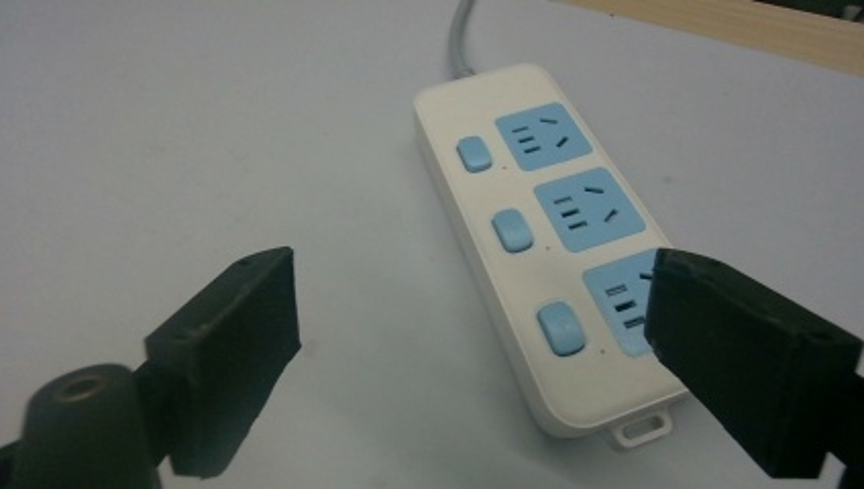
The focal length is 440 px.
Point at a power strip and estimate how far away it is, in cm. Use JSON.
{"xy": [559, 233], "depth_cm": 17.2}
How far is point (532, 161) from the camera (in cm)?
19.2
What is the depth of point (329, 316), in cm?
19.1
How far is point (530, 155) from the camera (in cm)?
19.4
